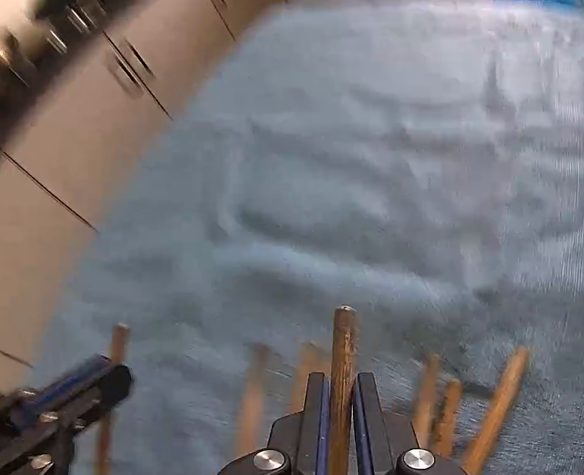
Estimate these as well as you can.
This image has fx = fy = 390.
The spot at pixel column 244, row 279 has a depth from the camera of 9 inches.
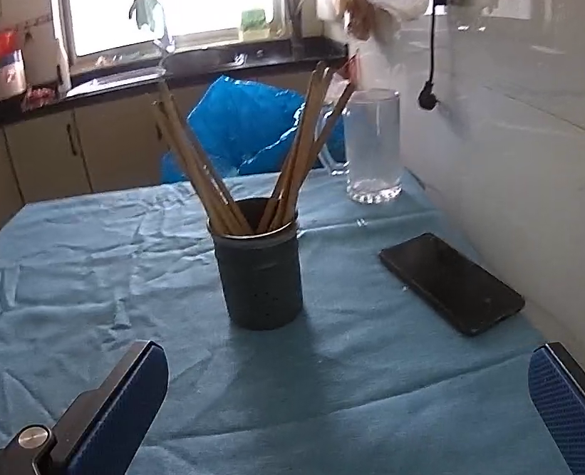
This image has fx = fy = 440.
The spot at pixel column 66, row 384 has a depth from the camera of 14 inches.
